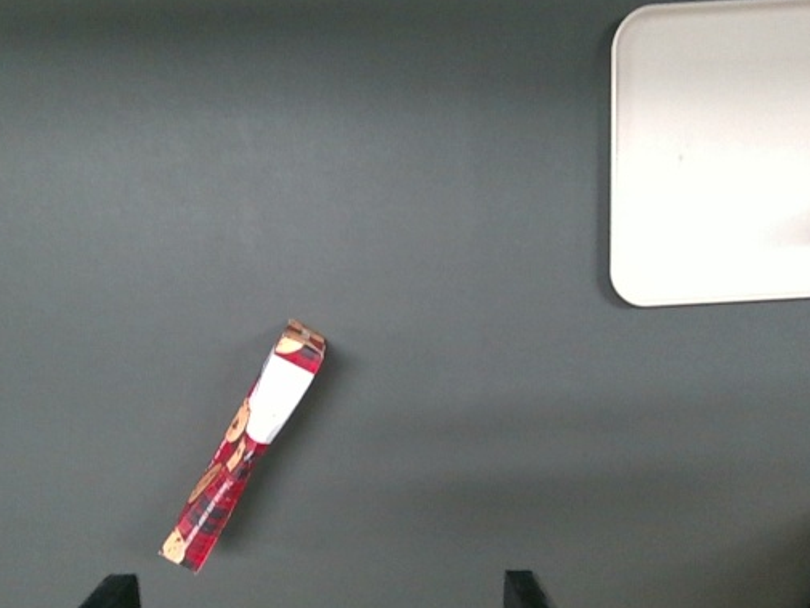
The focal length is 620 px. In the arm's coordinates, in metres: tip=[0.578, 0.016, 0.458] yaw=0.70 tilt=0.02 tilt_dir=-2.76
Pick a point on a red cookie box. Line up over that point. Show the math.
Red cookie box: at (249, 445)
Spot straight below the gripper: (356, 355)
Gap right in the image ≈ -0.090 m
Gap up in the image ≈ -0.064 m
Image right, in the arm's axes = (cos(yaw), sin(yaw)) = (cos(0.70), sin(0.70)) = (0.765, 0.644)
Image up, in the arm's axes = (-sin(yaw), cos(yaw)) = (-0.644, 0.765)
Move = gap right · image right + gap up · image up = -0.090 · (0.765, 0.644) + (-0.064) · (-0.644, 0.765) = (-0.028, -0.107) m
Target = tip + move = (0.578, 0.016) + (-0.028, -0.107) = (0.550, -0.091) m
Distance to move = √((-0.028)² + (-0.107)²) = 0.111 m
Lined up before the move (within 0.02 m)? 0.111 ≥ 0.02, so no
